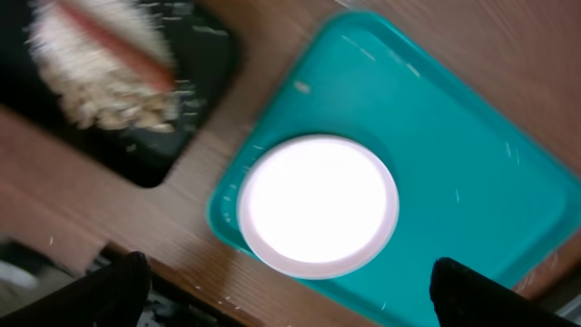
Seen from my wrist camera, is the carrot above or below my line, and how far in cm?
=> 3.7 cm up
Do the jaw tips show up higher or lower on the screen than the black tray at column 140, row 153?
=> lower
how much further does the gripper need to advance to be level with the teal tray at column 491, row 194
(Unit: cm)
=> 24.5 cm
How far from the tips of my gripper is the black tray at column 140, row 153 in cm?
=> 29.1 cm
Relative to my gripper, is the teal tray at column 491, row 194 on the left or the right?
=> right
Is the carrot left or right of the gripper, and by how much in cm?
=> 13.8 cm to the left
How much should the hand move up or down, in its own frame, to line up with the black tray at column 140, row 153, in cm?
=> 6.1 cm down
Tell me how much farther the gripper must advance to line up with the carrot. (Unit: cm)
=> 21.1 cm
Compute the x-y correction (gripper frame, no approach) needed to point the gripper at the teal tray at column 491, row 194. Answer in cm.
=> 25.3 cm to the right / 12.4 cm down
